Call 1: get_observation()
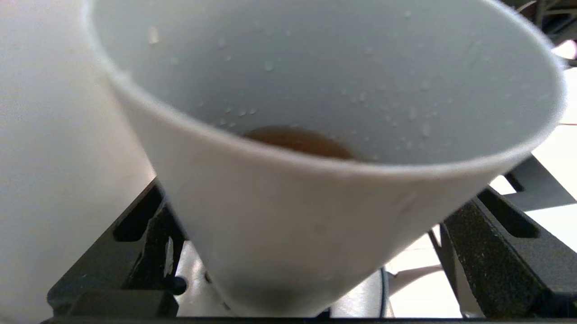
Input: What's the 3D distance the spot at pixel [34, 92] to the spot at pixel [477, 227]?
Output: 359 millimetres
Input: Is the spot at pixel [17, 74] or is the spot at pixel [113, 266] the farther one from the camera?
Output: The spot at pixel [17, 74]
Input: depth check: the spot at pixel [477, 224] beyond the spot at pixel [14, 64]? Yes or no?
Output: No
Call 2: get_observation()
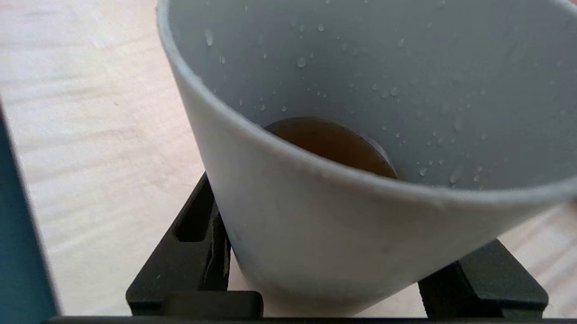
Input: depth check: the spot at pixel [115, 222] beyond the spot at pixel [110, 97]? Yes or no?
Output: No
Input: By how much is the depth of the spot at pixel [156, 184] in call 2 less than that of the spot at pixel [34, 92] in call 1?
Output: 120 millimetres
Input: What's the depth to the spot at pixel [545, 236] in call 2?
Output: 178 millimetres
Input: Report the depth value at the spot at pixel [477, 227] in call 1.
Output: 84 millimetres
